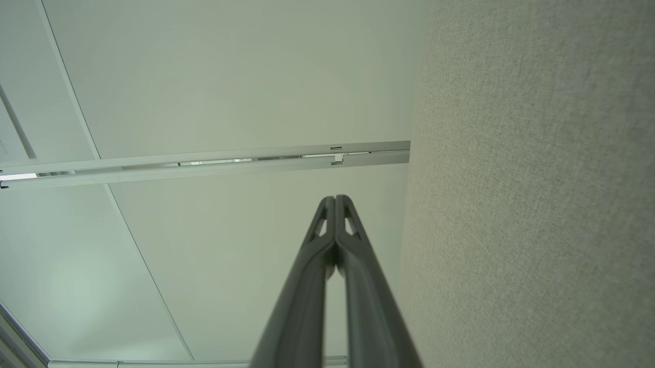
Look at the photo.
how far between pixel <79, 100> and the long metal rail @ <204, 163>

The distance is about 26.9 centimetres.

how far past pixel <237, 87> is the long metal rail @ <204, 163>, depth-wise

Just about 7.8 centimetres.

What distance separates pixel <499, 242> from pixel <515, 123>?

Close to 8.1 centimetres.

